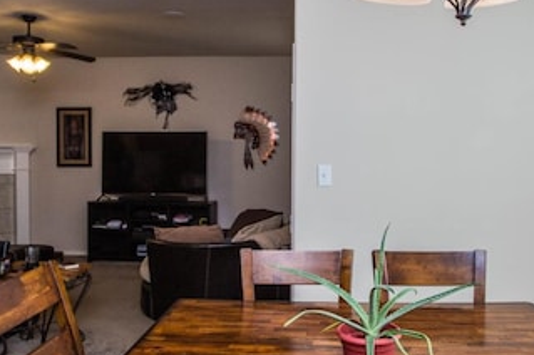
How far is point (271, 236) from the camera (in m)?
3.689
